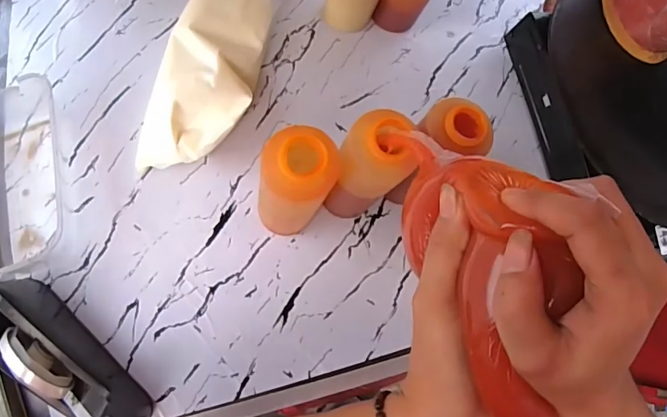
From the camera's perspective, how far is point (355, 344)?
0.51 metres

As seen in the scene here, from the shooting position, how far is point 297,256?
0.52m

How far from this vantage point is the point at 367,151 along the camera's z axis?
370mm

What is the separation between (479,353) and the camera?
0.21m

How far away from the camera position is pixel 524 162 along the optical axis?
23.43 inches

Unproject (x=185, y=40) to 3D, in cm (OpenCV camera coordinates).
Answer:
(-16.2, -18.3, 49.4)

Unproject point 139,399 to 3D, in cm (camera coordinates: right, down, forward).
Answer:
(-20.4, 18.3, 44.8)

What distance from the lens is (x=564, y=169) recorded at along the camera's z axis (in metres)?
0.56

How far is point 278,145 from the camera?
355 millimetres

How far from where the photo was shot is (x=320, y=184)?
360mm

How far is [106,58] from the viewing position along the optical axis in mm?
528

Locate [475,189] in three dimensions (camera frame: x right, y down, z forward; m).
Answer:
(0.065, -0.010, 0.221)
